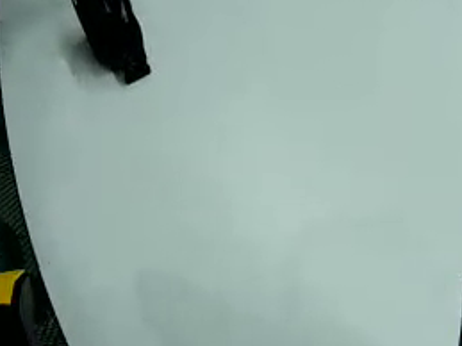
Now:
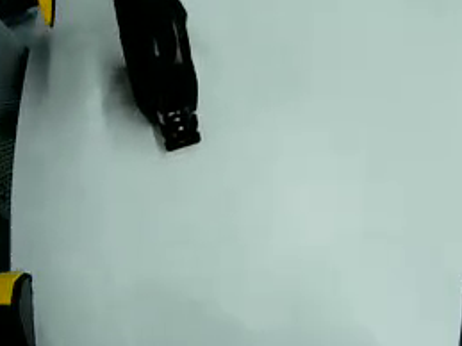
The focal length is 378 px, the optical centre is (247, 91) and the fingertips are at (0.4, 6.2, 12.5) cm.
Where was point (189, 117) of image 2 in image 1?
[139, 54]
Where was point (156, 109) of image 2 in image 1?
[112, 58]
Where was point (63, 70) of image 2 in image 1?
[30, 51]
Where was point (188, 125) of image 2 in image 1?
[139, 60]
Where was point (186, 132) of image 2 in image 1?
[139, 66]
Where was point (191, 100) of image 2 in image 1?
[139, 44]
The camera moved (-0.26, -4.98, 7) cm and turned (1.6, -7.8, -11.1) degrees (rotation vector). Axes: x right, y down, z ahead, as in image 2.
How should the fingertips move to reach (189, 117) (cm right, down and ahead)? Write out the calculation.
Same point in image 1: (139, 54)
Lens distortion: small
With the camera's turn undone = (139, 54) rotated by (-1.6, 7.8, 11.1) degrees = (201, 51)
Shift in y = 51 − 117 = -66 px
Pixels from centre = 51 − 91 = -40 px
Depth = (focal length × move down − pixels from centre × move ahead) / shift = (378 × (-4.98) − (-40) × 7) / (-66) = (-1882.44 − (-280)) / (-66) = -1602.44 / (-66) = 24.3 cm
Right of the camera = (x − centre x) × depth / focal length = (189 − 247) × 24.3 / 378 = -3.7 cm
Down from the camera = (y − centre y) × depth / focal length = (117 − 91) × 24.3 / 378 = 1.7 cm
Offset = (right, down, depth) − fingertips = (-3.7, 1.7, 24.3) − (0.4, 6.2, 12.5) = (-4.1, -4.5, 11.8) cm
Between the fingers? no
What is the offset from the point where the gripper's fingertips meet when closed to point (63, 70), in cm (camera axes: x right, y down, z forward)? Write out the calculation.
Same point in image 1: (30, 51)
Lens distortion: too large to triangulate
Depth ≈ 30.3 cm
Right of the camera ≈ -16.1 cm
Down from the camera ≈ -1.9 cm
Offset = (right, down, depth) − fingertips = (-16.1, -1.9, 30.3) − (0.4, 6.2, 12.5) = (-16.5, -8.1, 17.8) cm
Between the fingers? no
